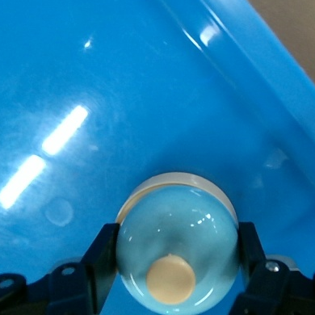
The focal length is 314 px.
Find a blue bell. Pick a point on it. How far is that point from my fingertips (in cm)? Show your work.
Where the fingertips would meet: pixel (178, 236), depth ~ 16.4 cm
Blue bell: pixel (181, 231), depth ~ 13.1 cm
Forward = object depth - fingertip depth = 13.1 - 16.4 = -3.3 cm
Right of the fingertips ~ 0.3 cm
Down from the fingertips ~ -1.4 cm
Total distance = sqrt(forward**2 + right**2 + down**2) = sqrt((-3.3)**2 + 0.3**2 + (-1.4)**2) = 3.6 cm
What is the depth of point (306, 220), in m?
0.161
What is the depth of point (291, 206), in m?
0.160
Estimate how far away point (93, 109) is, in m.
0.157
